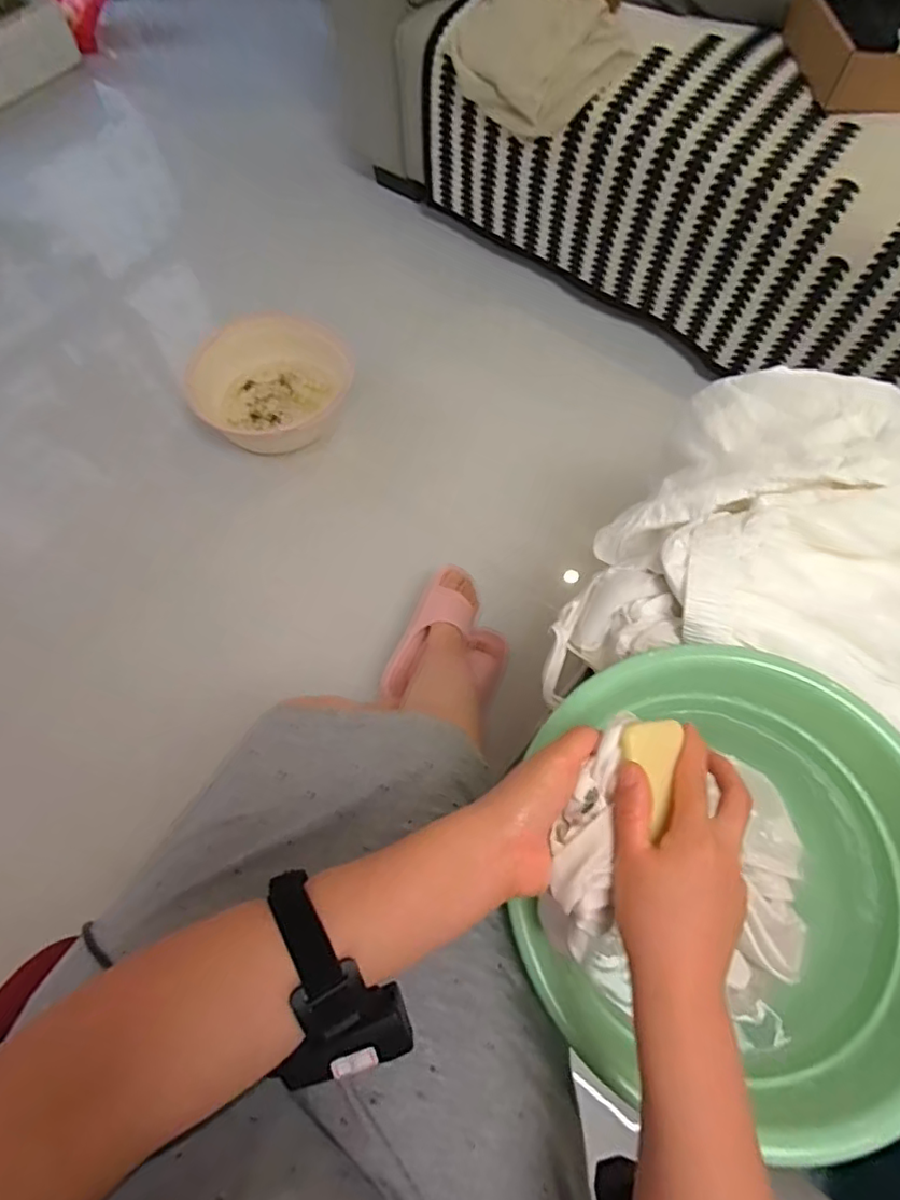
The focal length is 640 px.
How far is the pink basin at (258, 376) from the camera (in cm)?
138.2
